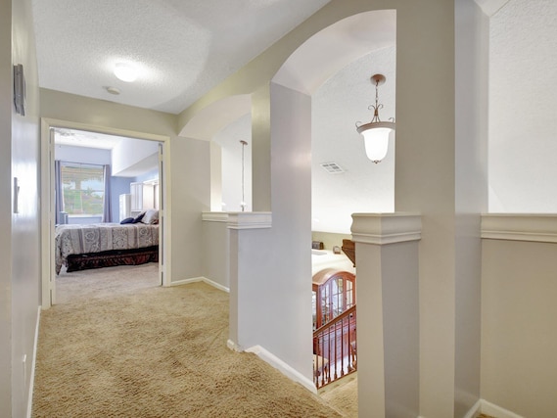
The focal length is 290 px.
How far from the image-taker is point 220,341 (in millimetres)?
2198

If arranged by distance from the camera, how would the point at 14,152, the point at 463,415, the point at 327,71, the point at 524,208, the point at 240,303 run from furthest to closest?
the point at 524,208 → the point at 327,71 → the point at 240,303 → the point at 463,415 → the point at 14,152

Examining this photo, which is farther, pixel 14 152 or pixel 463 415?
pixel 463 415

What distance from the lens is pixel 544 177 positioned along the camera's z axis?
3094 mm

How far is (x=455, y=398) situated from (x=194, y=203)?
11.3ft

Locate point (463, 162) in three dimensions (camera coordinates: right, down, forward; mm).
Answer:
(885, -224, 1358)

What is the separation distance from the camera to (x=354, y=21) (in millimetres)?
1858

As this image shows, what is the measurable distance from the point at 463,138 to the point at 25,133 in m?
2.19

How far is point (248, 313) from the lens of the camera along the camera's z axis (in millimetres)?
2132

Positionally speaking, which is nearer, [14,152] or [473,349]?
[14,152]

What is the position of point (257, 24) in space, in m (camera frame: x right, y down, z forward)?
(-0.15, -1.39, 2.15)

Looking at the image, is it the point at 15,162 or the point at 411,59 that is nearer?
the point at 15,162

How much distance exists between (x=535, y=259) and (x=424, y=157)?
680 millimetres

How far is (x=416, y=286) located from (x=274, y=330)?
1.30 meters

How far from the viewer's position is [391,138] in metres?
3.65

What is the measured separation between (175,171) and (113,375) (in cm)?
258

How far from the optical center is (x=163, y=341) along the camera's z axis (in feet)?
7.20

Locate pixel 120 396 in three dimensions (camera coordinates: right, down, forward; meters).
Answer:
(-0.85, 1.01, 1.53)

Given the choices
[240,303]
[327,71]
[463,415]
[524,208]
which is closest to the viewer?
[463,415]

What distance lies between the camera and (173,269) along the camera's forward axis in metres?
3.75

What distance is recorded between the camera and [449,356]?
131cm

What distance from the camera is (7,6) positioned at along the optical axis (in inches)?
33.9

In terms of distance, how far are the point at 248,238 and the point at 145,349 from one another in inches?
42.6
